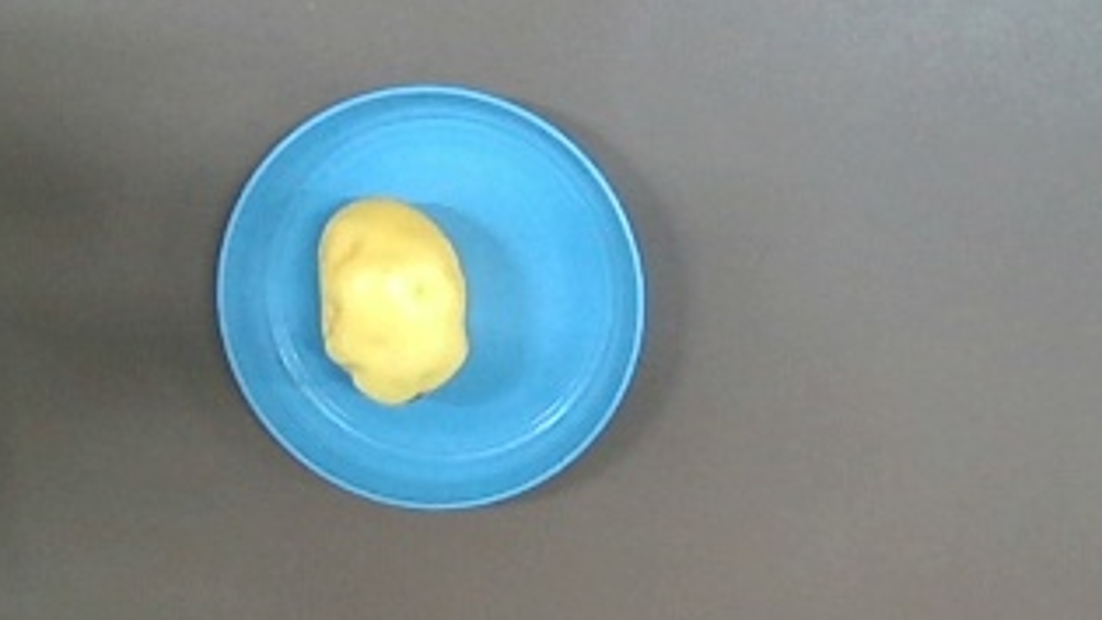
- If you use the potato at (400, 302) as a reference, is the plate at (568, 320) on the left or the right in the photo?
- right
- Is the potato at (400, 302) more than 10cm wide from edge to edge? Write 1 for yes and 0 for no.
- 0
